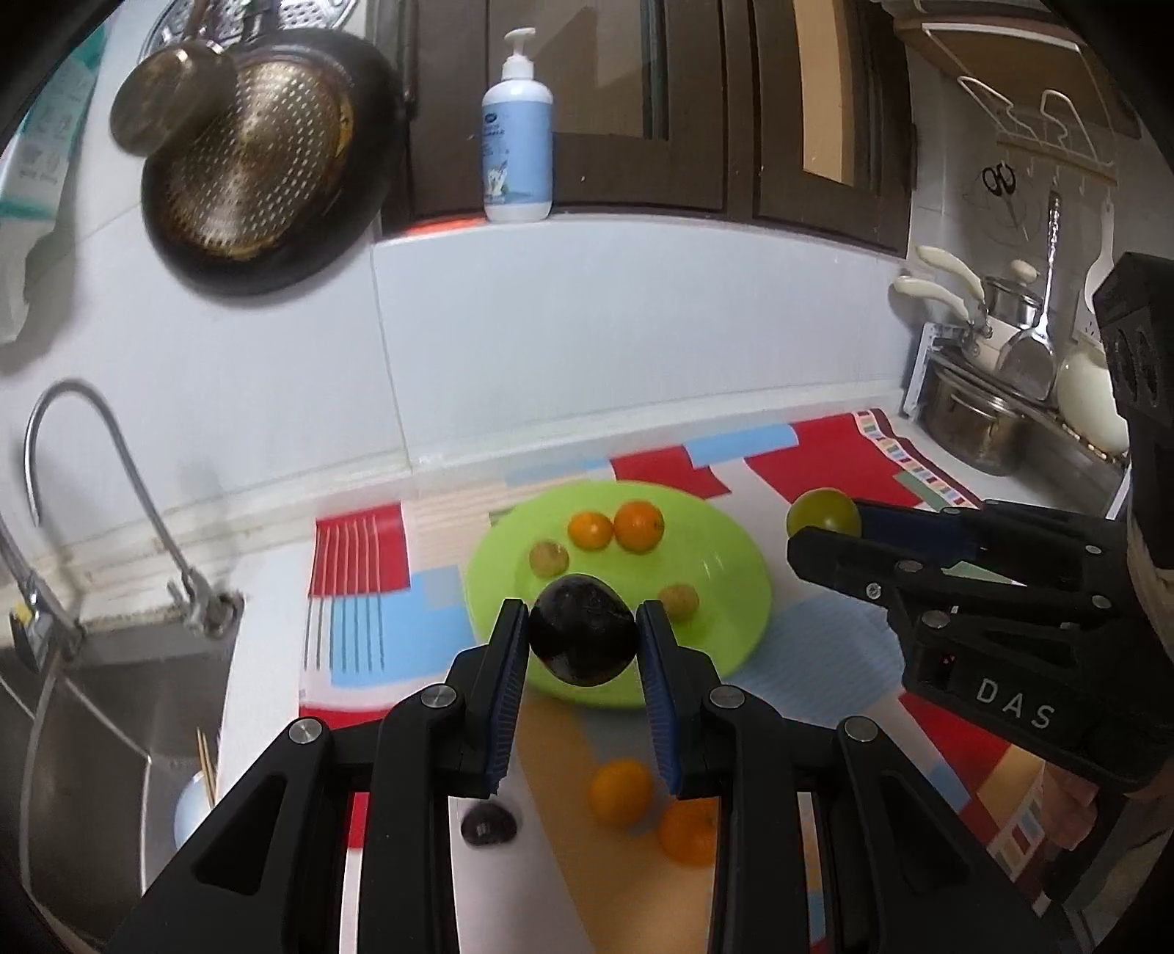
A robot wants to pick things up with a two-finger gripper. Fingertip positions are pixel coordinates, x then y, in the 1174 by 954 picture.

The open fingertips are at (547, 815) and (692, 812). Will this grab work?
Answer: Yes

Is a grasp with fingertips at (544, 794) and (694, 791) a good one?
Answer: Yes

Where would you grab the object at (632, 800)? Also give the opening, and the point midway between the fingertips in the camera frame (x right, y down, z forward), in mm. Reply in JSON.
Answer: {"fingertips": [[568, 791], [670, 807]], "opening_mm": 54, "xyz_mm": [19, 155, 194]}

